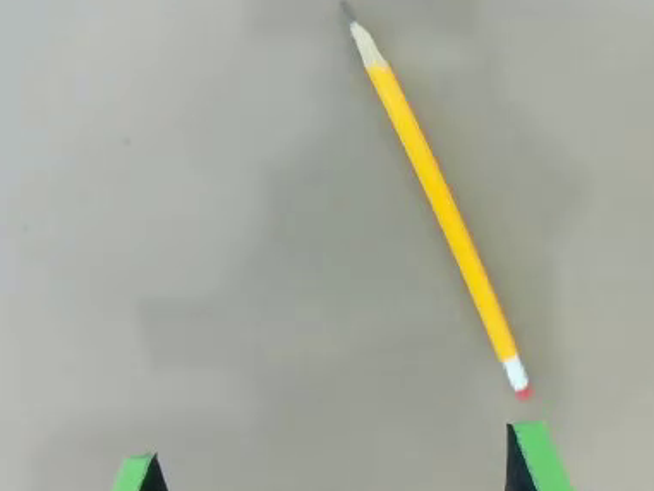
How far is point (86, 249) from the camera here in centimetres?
23.3

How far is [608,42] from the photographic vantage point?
0.677ft

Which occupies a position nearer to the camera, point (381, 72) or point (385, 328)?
point (381, 72)

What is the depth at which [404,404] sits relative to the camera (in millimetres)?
238

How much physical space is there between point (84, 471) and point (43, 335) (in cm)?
6.6

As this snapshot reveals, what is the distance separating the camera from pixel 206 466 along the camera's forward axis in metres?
0.249

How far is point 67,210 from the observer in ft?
0.754

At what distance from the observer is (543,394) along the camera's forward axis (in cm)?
23.4

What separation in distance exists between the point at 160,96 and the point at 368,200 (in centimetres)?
8.5

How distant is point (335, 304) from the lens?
23.1 cm

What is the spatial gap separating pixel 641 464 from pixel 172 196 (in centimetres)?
22.7

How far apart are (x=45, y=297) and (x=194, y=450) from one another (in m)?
0.089

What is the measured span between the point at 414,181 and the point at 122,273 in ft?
0.383

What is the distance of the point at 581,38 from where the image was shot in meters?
0.207

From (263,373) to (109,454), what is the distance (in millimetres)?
82

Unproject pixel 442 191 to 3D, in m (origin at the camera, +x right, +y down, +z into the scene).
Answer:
(0.040, -0.019, 0.215)

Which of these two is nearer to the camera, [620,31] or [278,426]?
[620,31]

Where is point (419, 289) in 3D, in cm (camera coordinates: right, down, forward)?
(3.4, 1.6, 22.8)

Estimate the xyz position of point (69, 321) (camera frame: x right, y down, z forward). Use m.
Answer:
(-0.106, 0.030, 0.239)

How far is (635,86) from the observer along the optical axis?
209mm

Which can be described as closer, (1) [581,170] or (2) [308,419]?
(1) [581,170]
